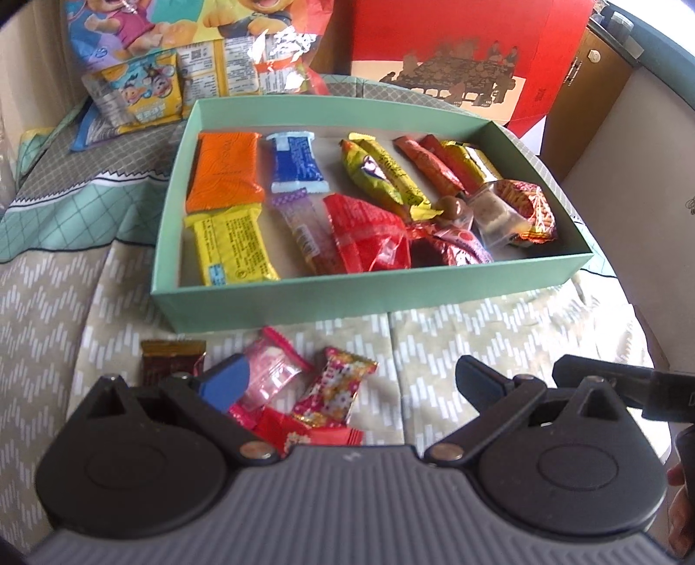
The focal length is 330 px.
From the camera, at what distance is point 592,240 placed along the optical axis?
14.34 inches

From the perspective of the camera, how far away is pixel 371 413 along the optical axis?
200 millimetres

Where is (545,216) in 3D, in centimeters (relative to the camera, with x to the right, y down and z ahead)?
(20.0, -6.5, 28.5)

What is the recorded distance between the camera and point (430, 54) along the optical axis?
0.415m

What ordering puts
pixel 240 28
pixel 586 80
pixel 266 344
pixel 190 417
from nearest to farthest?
pixel 190 417
pixel 266 344
pixel 240 28
pixel 586 80

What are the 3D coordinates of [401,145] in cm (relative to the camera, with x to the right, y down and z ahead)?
(6.1, -16.0, 36.3)

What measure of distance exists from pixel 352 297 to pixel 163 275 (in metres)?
0.121

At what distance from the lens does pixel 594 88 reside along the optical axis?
724mm

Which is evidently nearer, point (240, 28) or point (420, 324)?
point (420, 324)

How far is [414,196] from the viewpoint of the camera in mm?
285

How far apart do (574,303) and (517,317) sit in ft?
0.297

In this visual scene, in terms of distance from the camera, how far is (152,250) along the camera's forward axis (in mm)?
228

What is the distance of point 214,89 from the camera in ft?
1.048

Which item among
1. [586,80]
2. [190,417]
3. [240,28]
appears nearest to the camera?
[190,417]

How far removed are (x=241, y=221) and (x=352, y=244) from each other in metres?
0.087

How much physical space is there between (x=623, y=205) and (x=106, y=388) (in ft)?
4.767

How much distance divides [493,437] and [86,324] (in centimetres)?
25.1

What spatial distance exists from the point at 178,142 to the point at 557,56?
714 mm

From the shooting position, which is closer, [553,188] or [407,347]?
[407,347]

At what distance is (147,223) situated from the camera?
9.47 inches

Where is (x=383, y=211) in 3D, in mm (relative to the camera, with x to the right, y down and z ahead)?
(26, -53, 250)

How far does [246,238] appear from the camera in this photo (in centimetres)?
22.7

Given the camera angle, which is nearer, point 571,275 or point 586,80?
point 571,275
